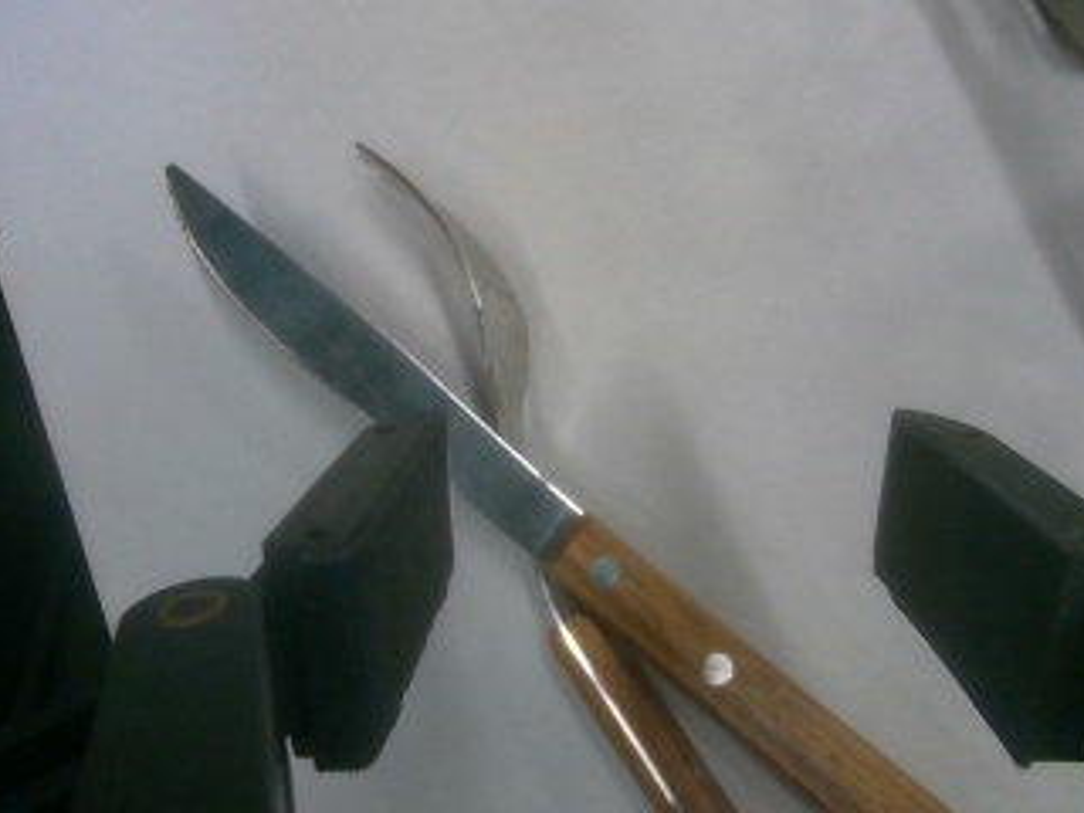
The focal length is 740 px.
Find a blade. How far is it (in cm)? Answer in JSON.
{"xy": [353, 357], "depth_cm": 14.3}
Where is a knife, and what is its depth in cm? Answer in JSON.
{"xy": [628, 594], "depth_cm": 13.7}
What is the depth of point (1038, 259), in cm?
16.4
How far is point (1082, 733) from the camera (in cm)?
7.1
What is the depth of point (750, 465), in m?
0.157
